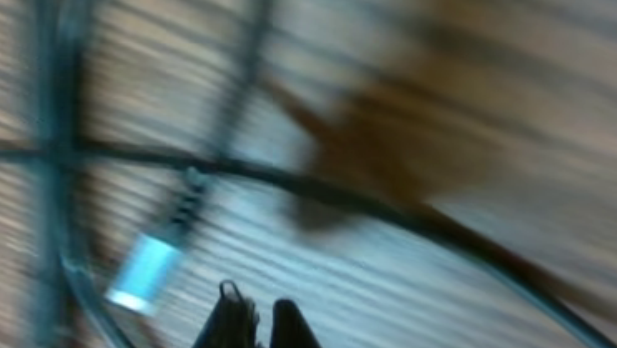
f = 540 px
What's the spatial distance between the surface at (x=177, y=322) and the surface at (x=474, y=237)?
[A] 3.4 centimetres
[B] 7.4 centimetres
B

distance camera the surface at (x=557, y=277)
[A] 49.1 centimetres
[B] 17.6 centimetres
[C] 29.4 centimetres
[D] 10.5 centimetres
D

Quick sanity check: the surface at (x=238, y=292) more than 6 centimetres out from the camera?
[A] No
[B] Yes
B

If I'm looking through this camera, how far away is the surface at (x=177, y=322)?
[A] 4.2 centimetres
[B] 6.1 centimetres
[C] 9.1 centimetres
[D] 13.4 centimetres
D

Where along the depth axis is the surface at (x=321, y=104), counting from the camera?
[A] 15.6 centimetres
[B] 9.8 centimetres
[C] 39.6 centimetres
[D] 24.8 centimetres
B

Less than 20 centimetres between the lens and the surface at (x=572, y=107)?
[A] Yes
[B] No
A

